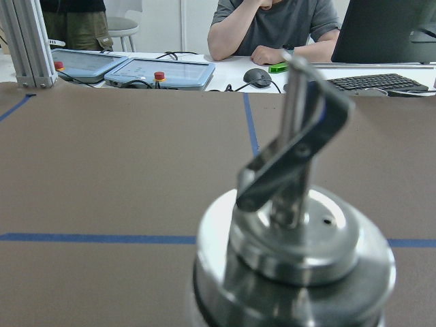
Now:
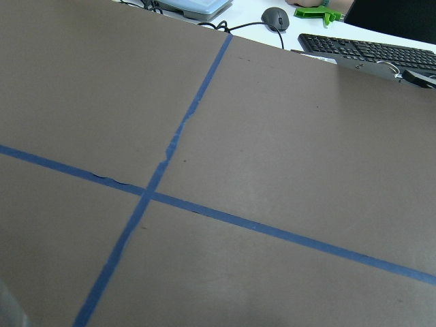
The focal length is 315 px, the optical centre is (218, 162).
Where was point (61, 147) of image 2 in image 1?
[164, 220]
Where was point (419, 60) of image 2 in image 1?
[391, 82]
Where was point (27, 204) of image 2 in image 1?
[166, 284]
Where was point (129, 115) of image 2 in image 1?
[206, 176]
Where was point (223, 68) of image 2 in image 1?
[258, 118]
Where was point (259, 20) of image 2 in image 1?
[243, 81]
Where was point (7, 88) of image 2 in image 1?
[77, 180]
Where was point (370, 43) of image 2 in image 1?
[344, 79]
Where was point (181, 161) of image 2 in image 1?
hidden
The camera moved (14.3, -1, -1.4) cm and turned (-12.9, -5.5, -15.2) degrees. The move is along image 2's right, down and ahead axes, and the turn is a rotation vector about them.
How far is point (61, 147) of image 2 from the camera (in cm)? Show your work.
Match in image 1: (164, 220)
Lens distortion: small
Without the rotation = (164, 220) rotated by (12.9, 5.5, 15.2) degrees = (191, 137)
Disparity in x = 191 - 61 = 130 px
Pixels from centre = 191 - 218 = -27 px
Depth = (focal length × move right - pixels from centre × move ahead) / disparity = (315 × 14.3 - (-27) × (-1.4)) / 130 = (4504.5 - 37.8) / 130 = 4466.7 / 130 = 34.4 cm
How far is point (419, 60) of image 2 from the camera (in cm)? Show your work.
Match in image 1: (391, 82)
Lens distortion: small
Without the rotation = (391, 82) rotated by (12.9, 5.5, 15.2) degrees = (475, 55)
Disparity in x = 475 - 419 = 56 px
Pixels from centre = 475 - 218 = 257 px
Depth = (focal length × move right - pixels from centre × move ahead) / disparity = (315 × 14.3 - 257 × (-1.4)) / 56 = (4504.5 - (-359.8)) / 56 = 4864.3 / 56 = 86.9 cm
